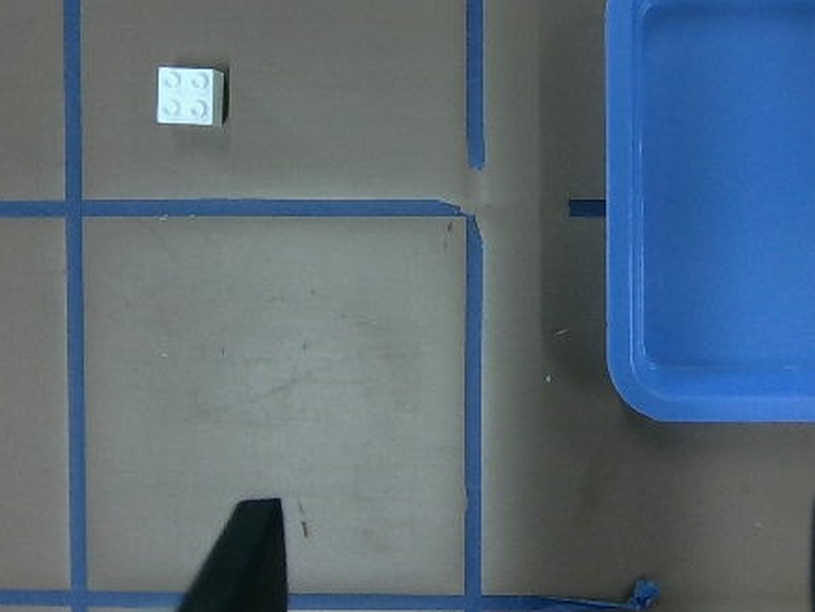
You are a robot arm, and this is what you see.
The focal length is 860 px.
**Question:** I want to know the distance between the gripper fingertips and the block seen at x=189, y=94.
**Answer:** 409 mm.

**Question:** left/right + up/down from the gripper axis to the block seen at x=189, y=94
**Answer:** Left: 188 mm and up: 77 mm.

